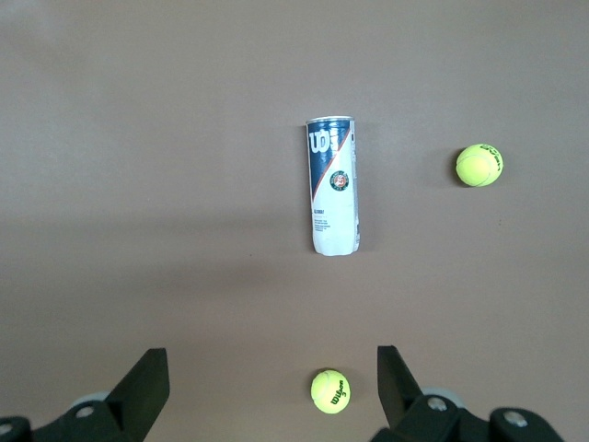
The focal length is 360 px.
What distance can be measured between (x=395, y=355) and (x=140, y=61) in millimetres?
600

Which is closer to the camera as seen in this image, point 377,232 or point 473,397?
point 377,232

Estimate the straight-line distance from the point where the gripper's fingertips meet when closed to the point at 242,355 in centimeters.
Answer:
52.0

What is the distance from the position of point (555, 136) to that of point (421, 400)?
0.648 meters

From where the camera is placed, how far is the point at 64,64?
1.861ft

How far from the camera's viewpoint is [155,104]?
0.577 m

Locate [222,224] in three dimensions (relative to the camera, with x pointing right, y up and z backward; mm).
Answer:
(-127, -3, -608)

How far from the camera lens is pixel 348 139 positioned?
0.523m

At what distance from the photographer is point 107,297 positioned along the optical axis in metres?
0.626

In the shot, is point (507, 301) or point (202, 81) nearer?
point (202, 81)

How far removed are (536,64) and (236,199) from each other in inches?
20.99

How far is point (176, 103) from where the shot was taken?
0.577m

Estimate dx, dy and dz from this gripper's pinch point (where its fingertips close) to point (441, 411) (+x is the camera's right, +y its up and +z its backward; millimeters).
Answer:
(52, 6, 64)

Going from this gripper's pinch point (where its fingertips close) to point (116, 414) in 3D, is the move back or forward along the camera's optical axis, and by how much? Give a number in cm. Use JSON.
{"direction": "back", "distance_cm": 5.2}

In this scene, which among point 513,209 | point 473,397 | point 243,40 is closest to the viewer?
point 243,40

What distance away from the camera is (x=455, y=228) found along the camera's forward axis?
609 millimetres

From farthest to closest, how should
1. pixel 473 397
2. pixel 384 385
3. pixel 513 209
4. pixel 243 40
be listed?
pixel 473 397, pixel 513 209, pixel 243 40, pixel 384 385

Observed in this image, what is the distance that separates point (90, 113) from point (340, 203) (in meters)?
0.432

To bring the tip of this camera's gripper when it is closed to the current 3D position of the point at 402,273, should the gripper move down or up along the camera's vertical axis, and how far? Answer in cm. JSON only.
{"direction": "down", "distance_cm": 2.8}

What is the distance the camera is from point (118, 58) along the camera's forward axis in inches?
22.27

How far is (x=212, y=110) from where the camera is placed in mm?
579

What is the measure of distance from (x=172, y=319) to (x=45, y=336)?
234 mm

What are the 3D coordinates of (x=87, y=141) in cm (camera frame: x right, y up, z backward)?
(-34.6, 13.4, -58.5)

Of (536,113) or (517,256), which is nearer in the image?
(536,113)

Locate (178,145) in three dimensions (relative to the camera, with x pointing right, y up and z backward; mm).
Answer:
(-196, 128, -587)

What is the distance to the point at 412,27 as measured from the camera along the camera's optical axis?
1.834 ft

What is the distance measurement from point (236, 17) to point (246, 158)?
0.720ft
